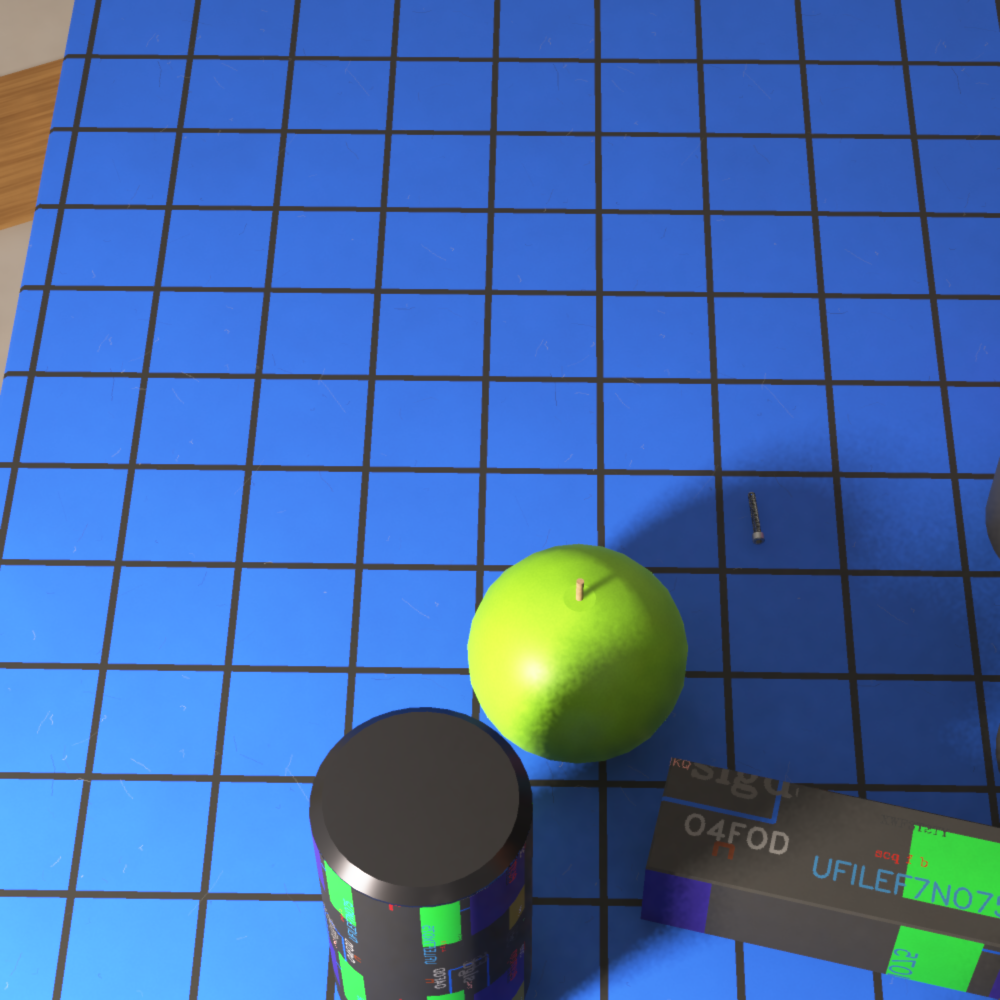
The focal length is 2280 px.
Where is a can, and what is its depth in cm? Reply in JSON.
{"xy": [425, 859], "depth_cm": 65.7}
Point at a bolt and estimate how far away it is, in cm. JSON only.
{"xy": [755, 520], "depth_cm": 87.0}
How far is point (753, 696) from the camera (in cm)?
82.9
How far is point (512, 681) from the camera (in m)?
0.769
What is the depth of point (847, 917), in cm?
73.9
